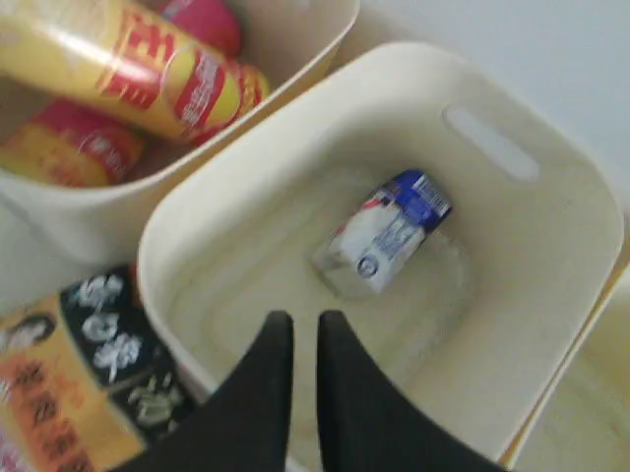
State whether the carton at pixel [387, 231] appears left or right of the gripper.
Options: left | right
right

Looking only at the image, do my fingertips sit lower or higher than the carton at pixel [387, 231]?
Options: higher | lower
lower

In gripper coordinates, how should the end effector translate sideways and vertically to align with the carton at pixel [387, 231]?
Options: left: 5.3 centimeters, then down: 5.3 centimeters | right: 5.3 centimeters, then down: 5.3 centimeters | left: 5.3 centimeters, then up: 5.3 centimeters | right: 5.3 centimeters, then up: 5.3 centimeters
right: 5.3 centimeters, then down: 5.3 centimeters

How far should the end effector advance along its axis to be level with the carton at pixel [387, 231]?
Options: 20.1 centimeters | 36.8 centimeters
20.1 centimeters

